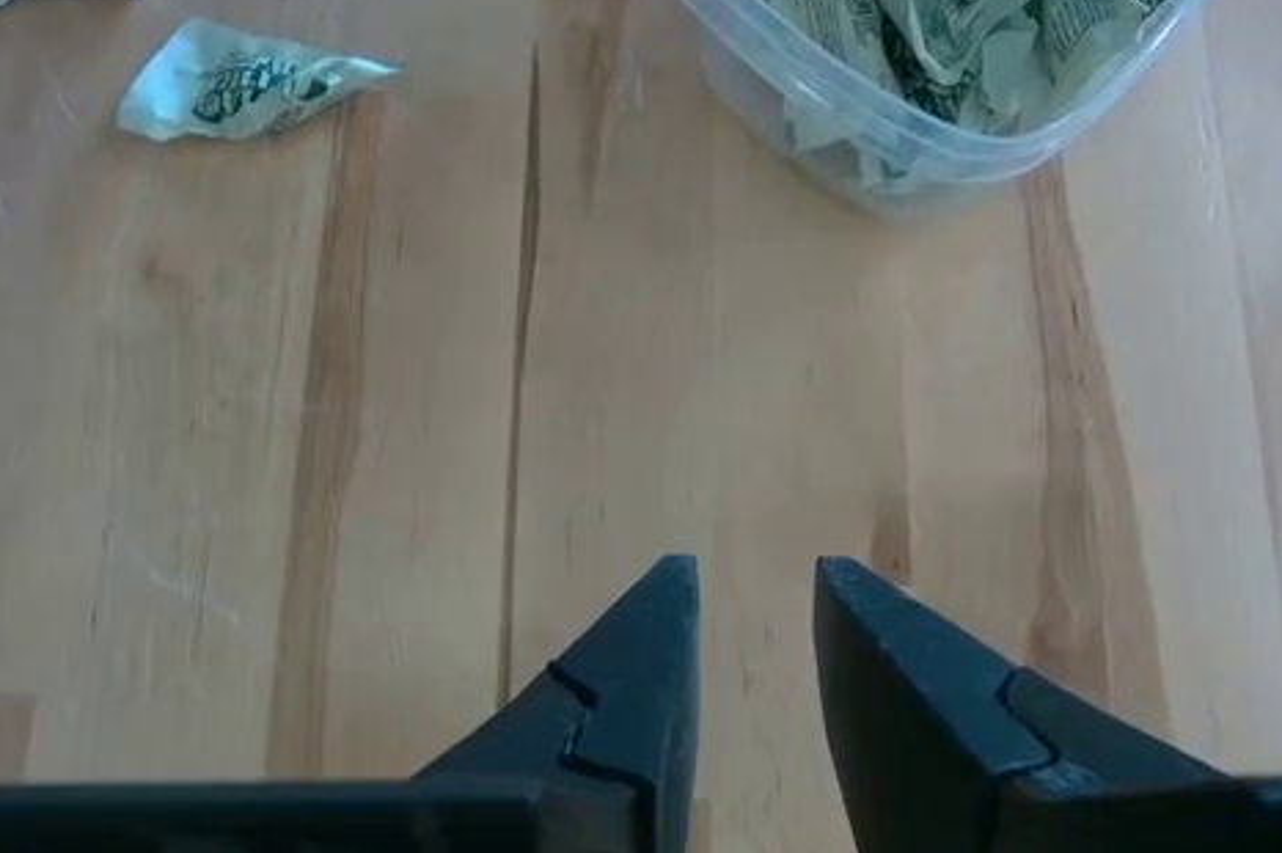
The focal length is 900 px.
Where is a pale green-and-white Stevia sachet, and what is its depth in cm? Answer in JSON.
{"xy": [229, 86], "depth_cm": 19.5}
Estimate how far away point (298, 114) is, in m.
0.20
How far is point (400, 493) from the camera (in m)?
0.19
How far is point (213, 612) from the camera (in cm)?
17.7
